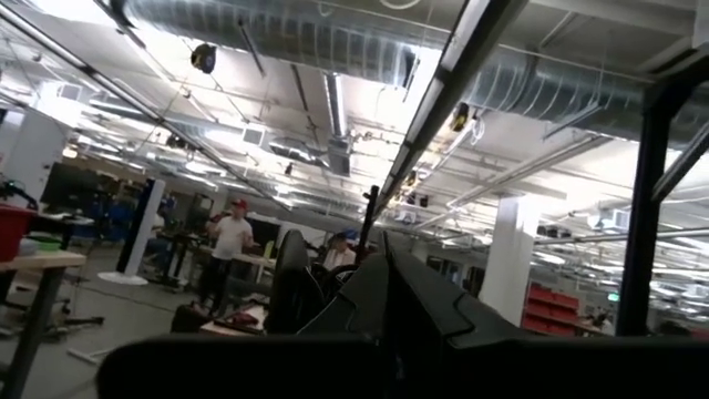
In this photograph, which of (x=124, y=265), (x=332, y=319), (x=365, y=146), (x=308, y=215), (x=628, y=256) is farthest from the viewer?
(x=308, y=215)

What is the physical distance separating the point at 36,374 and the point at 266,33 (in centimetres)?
287.5

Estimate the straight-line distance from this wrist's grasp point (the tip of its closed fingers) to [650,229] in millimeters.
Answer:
769

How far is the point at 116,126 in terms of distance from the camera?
541.3cm

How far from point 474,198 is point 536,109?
336.7 centimetres

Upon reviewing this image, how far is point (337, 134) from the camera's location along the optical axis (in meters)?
4.726

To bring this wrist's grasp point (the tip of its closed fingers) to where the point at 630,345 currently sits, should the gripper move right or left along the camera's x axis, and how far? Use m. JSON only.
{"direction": "right", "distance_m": 0.017}

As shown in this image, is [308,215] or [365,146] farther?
[308,215]

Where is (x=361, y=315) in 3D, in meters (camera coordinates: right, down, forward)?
(0.001, 0.020, 0.065)

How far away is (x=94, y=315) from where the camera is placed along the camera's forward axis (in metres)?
3.764

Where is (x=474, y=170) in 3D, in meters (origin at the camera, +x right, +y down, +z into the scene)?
(1.713, -0.470, 5.208)

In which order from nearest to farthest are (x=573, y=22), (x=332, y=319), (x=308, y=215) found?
(x=332, y=319), (x=573, y=22), (x=308, y=215)

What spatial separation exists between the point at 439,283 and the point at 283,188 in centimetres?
593.5

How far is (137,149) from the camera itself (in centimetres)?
548.2

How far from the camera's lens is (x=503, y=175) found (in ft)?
16.080

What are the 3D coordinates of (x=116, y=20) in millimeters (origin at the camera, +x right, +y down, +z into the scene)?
(-1878, -1425, 2778)

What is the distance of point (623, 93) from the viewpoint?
243.7 cm

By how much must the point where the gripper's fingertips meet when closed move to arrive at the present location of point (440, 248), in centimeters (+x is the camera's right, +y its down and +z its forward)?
(137.6, 74.9, 584.3)

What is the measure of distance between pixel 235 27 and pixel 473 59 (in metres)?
1.778

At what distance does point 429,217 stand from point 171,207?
4.163m

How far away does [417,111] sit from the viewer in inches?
100.82

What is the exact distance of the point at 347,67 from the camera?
2706mm

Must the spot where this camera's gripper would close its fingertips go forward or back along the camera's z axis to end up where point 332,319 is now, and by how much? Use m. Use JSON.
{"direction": "back", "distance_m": 0.046}

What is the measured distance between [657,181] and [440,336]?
819 mm

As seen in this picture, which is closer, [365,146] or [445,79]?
[445,79]

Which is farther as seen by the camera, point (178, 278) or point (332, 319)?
point (178, 278)

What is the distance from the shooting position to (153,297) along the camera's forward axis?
4.835m
